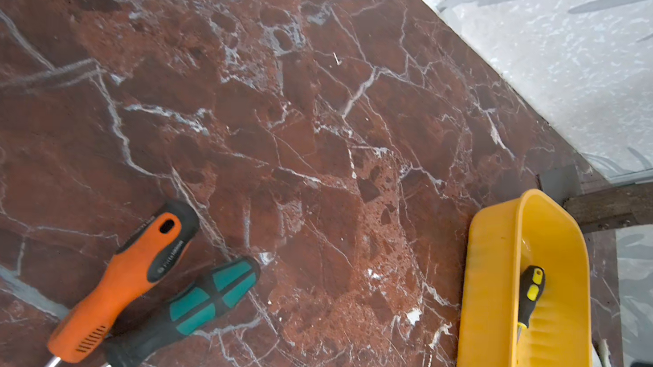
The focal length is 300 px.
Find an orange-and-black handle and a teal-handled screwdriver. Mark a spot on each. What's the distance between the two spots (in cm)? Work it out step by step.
Orange-and-black handle: at (149, 253), depth: about 17.2 cm
Teal-handled screwdriver: at (218, 290), depth: about 18.8 cm
Offset across the image: about 4.2 cm
Depth offset = 18.8 - 17.2 = 1.6 cm
Distance = sqrt(offset across the image^2 + depth offset^2) = sqrt(4.2^2 + 1.6^2) = 4.5 cm
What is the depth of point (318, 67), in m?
0.290
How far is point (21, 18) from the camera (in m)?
0.181
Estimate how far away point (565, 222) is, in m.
0.372
